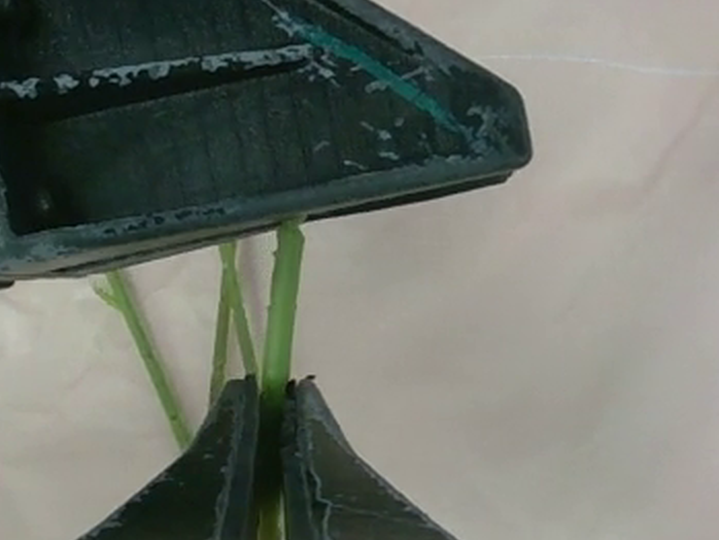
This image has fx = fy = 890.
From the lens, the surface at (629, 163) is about 14 inches away.
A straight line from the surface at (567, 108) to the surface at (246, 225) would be 10 inches long.
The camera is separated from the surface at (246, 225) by 5 inches.
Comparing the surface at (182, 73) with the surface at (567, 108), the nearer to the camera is the surface at (182, 73).
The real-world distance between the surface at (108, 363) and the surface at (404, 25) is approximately 9 inches.
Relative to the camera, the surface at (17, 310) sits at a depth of 14 inches.
